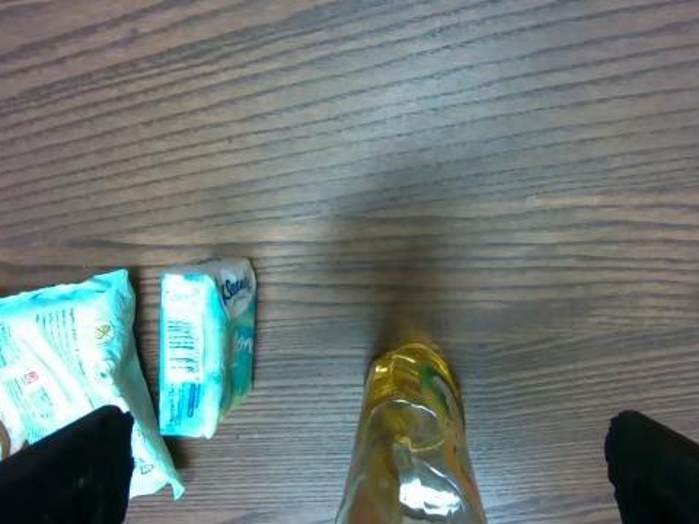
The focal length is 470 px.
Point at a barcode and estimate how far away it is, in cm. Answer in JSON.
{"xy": [184, 329], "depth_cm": 19.8}
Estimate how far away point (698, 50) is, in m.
0.22
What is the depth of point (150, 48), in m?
0.23
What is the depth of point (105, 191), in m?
0.24
